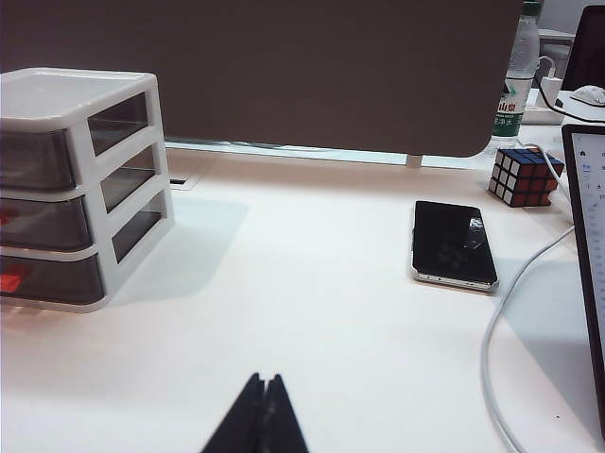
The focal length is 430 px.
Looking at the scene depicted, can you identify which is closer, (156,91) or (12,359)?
(12,359)

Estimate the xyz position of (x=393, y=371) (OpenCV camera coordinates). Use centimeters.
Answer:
(6.2, 10.5, 31.0)

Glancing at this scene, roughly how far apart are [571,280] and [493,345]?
142mm

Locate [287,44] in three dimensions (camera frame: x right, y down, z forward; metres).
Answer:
(-0.027, -0.242, 0.578)

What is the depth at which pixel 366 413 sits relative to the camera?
0.278 meters

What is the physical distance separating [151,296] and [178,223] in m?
0.132

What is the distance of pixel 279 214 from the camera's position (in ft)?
1.688

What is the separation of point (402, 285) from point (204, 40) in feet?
1.408

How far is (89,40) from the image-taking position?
61.3 cm

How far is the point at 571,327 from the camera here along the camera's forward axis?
1.175 feet

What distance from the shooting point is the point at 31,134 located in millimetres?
280

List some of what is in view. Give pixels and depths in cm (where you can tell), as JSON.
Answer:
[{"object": "puzzle cube", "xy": [525, 176], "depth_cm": 53.0}, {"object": "black phone", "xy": [453, 243], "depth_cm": 44.8}, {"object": "bottle", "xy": [510, 90]}, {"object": "white cable", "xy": [486, 351]}]

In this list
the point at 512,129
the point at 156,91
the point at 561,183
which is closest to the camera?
the point at 156,91

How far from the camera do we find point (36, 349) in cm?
31.4

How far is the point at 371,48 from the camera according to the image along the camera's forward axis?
0.566 metres

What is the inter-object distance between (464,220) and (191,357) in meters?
0.338

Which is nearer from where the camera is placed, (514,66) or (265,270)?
(265,270)

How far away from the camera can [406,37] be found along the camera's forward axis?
1.814 ft
